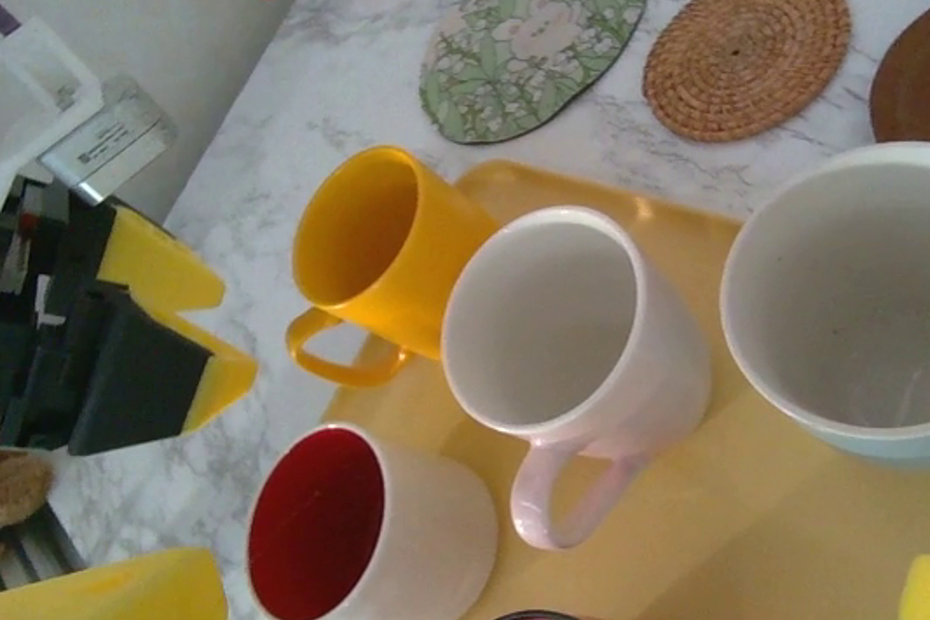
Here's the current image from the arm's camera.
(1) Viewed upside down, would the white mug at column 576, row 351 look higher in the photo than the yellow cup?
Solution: yes
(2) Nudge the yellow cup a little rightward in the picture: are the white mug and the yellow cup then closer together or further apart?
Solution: closer together
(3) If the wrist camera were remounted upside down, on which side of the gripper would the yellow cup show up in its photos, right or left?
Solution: right
